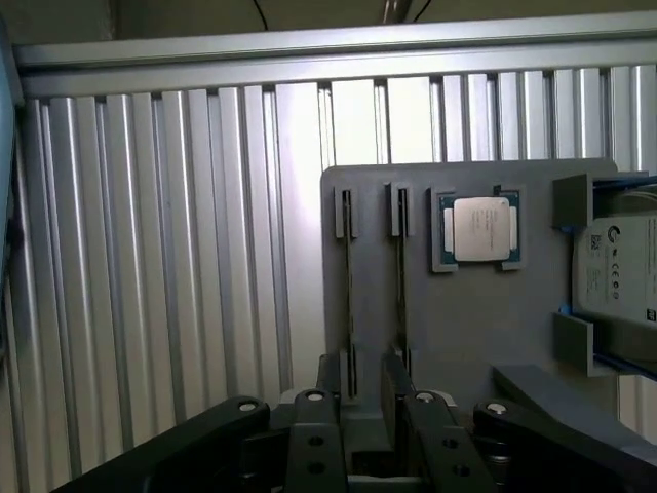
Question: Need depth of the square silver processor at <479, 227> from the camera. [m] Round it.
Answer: About 0.27 meters.

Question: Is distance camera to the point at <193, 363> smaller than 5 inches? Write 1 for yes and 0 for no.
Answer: 0

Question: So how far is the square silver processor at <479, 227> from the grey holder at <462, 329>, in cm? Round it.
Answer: About 7 centimeters.

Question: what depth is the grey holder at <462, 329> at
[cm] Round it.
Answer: About 28 centimeters.

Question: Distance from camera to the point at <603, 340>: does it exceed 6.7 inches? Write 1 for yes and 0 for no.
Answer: 1

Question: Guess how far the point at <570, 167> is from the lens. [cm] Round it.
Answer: About 28 centimeters.

